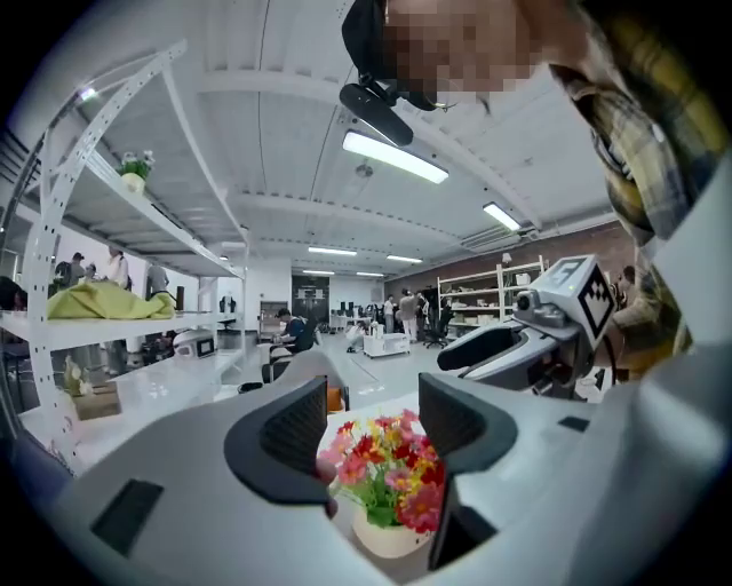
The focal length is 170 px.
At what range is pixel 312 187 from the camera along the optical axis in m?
1.788

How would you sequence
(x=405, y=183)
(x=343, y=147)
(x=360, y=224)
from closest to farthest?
(x=343, y=147) < (x=405, y=183) < (x=360, y=224)

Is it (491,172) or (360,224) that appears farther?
(360,224)

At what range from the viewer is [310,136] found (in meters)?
1.186

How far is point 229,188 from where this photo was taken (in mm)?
1525

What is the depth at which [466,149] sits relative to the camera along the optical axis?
1326 millimetres

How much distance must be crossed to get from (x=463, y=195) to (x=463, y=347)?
2540mm

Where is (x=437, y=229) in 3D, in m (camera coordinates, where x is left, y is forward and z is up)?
(-1.177, 2.804, 1.112)

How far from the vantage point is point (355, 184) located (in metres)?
1.820

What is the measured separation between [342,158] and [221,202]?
1180mm

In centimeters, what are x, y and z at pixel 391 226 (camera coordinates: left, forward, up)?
(-35.3, 267.6, 108.6)

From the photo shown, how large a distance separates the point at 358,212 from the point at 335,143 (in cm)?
105.6

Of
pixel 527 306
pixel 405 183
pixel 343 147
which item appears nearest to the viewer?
pixel 527 306

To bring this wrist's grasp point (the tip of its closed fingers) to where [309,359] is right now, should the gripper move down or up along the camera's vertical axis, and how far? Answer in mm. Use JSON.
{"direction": "down", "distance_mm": 395}

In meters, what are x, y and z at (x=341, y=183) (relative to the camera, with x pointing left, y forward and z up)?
(0.326, 1.786, 1.262)

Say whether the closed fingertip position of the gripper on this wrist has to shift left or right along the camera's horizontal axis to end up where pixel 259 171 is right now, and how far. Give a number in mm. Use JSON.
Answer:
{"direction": "left", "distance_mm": 1184}

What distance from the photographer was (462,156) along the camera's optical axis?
55.52 inches

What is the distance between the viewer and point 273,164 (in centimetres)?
139.4

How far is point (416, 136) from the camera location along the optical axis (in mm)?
1248

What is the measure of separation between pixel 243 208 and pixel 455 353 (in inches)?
109.37

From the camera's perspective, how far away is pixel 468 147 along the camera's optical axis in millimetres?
1335

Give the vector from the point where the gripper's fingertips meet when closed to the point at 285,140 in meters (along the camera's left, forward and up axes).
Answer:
(0.771, 1.060, 1.440)

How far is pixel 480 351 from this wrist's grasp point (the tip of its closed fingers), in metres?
0.162

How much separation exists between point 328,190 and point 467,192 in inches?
70.28

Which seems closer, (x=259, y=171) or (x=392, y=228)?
(x=259, y=171)

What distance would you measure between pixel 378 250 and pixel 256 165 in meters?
2.560

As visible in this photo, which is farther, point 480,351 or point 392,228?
point 392,228
